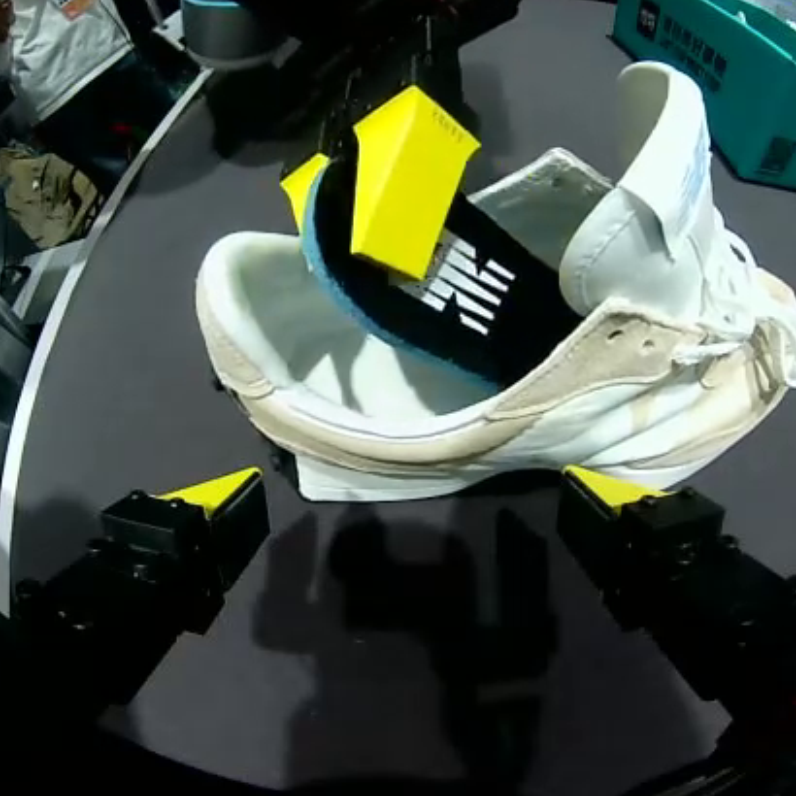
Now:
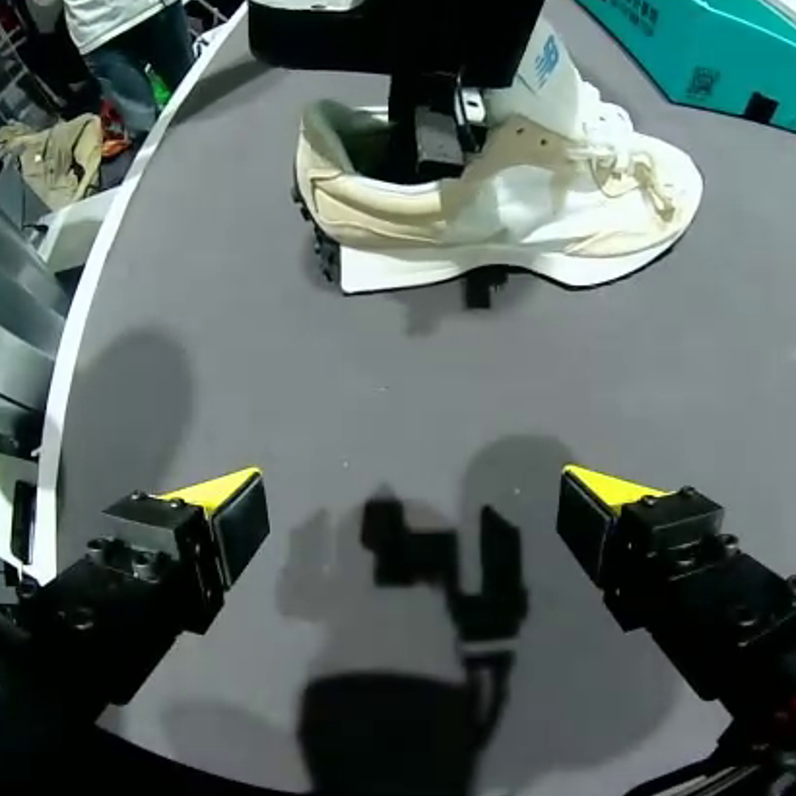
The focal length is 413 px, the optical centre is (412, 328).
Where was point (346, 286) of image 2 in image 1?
[307, 494]
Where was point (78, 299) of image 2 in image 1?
[20, 409]
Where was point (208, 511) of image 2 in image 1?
on the gripper
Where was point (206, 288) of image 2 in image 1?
[141, 447]
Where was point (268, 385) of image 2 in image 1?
hidden
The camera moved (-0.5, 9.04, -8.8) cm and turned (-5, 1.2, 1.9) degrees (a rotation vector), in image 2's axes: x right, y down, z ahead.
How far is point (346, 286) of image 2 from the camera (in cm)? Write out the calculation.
Same point in image 1: (307, 494)
Lens distortion: too large to triangulate
Estimated depth ≈ 26.8 cm
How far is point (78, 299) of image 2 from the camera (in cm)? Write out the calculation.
Same point in image 1: (20, 409)
Lens distortion: too large to triangulate
Estimated depth ≈ 31.4 cm
